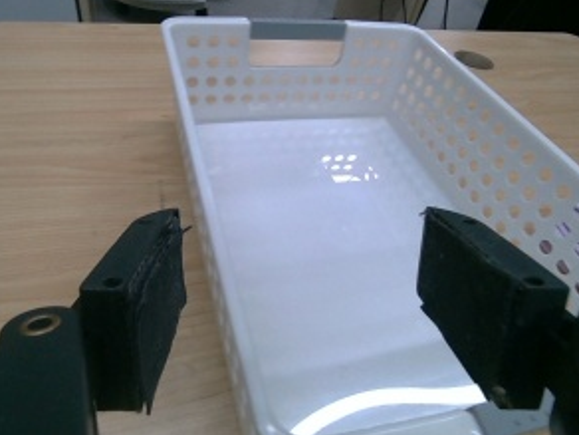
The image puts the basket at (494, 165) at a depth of 30 centimetres.
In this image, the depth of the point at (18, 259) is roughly 24 centimetres.
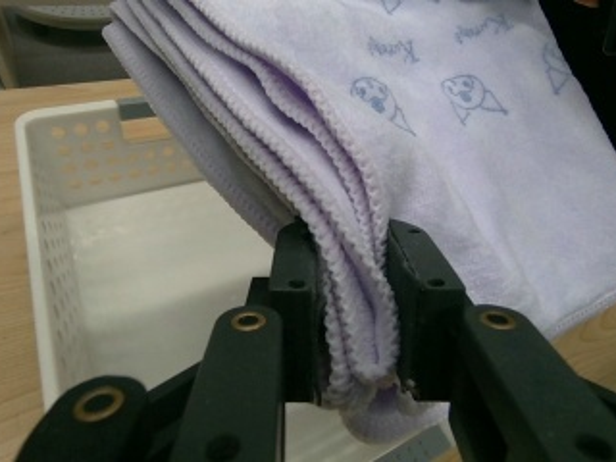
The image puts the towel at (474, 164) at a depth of 15 centimetres.
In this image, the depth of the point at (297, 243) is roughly 9 centimetres.
